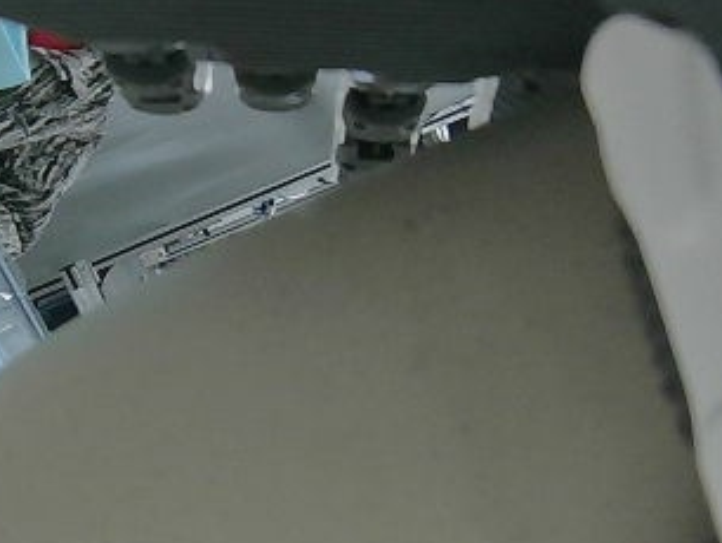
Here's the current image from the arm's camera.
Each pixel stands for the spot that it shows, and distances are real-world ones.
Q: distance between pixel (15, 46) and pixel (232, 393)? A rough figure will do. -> ~41 cm.
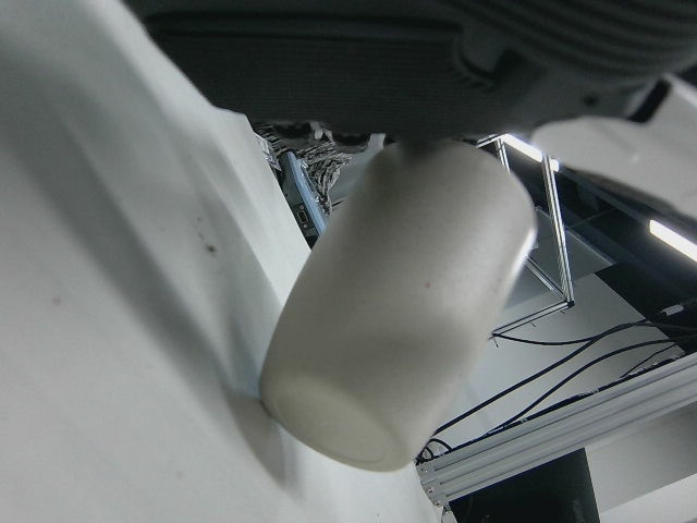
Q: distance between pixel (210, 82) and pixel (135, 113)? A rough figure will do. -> ~9 cm.
